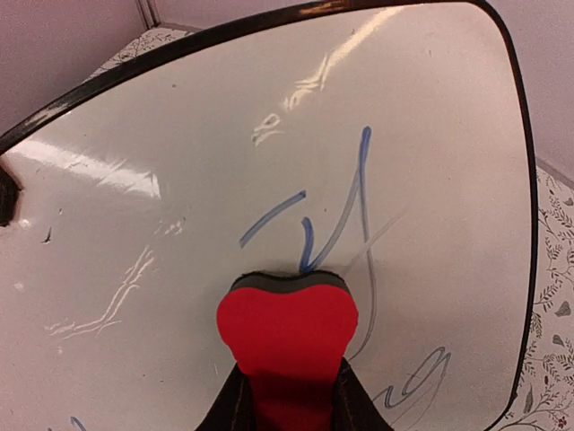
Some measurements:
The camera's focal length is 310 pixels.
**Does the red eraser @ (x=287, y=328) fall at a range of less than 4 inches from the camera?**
yep

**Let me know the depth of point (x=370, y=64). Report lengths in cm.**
approximately 9 centimeters

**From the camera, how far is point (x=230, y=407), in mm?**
approximately 68 millimeters

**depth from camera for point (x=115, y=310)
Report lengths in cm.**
approximately 9 centimeters

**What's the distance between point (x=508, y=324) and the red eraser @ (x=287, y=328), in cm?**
approximately 15 centimeters

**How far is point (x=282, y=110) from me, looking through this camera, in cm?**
approximately 9 centimeters

